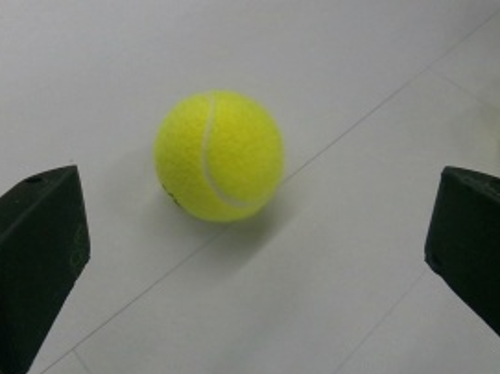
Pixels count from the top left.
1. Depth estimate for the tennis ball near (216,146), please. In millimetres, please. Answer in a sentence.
Looking through the camera, the tennis ball near (216,146) is about 178 millimetres away.
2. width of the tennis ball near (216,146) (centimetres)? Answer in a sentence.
The real width of the tennis ball near (216,146) is roughly 6.3 centimetres.
